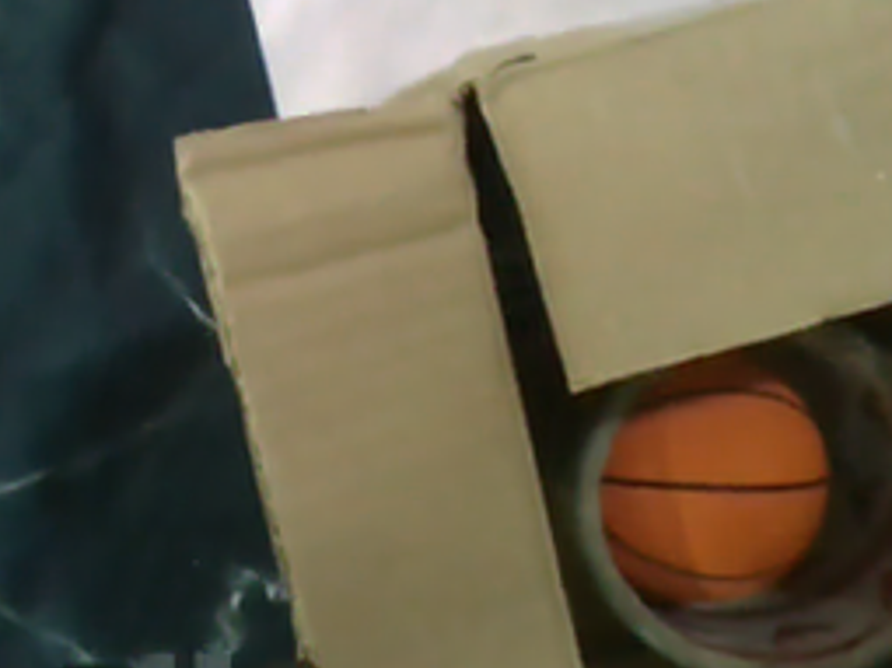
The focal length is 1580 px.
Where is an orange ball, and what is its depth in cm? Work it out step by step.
Location: (718, 470)
Edges: (603, 480), (827, 480)
Apparent span = 827 - 603 = 224 px
Actual span ~ 5.2 cm
Distance from the camera = focal length * actual span / apparent span = 1580 * 5.2 / 224 = 36.7 cm
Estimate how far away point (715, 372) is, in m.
0.36
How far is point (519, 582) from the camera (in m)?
0.27
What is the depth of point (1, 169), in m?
0.41
